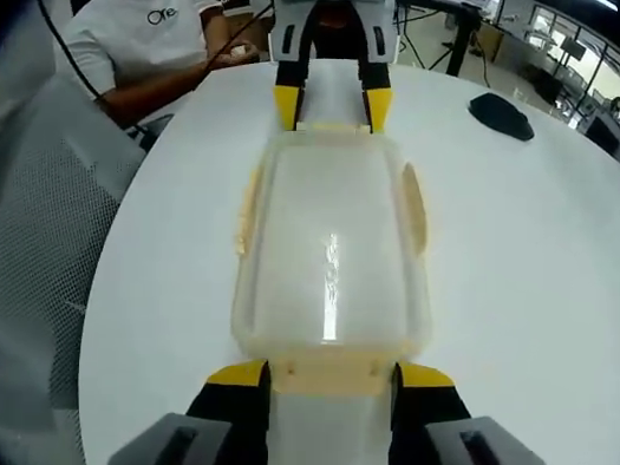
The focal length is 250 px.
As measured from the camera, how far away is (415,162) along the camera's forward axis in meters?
0.198

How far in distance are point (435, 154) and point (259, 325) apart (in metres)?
0.205

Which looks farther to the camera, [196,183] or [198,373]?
[196,183]

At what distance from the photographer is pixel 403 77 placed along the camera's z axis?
294 millimetres

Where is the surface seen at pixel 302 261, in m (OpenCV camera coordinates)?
(-0.004, 0.017, 0.141)

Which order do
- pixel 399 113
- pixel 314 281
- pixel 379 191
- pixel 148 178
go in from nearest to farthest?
pixel 314 281, pixel 379 191, pixel 148 178, pixel 399 113

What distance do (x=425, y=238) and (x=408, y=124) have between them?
146 millimetres

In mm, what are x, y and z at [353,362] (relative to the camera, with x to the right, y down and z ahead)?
(20, 63, 106)

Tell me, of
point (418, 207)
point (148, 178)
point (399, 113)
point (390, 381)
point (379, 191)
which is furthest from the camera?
point (399, 113)

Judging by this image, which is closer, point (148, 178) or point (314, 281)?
point (314, 281)

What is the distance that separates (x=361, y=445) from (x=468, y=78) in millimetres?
3154

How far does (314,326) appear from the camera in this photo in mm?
120

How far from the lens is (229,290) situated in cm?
14.7

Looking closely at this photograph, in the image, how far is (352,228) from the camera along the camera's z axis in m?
0.159

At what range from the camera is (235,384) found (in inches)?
3.21

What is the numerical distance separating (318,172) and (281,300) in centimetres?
9.9

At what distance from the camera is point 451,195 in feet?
0.584

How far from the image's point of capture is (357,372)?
0.104 metres

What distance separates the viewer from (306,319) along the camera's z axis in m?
0.123

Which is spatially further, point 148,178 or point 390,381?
point 148,178

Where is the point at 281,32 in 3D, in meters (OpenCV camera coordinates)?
(-0.027, -0.166, 0.155)

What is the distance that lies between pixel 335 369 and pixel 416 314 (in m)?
0.060

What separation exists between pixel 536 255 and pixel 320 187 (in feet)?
0.634
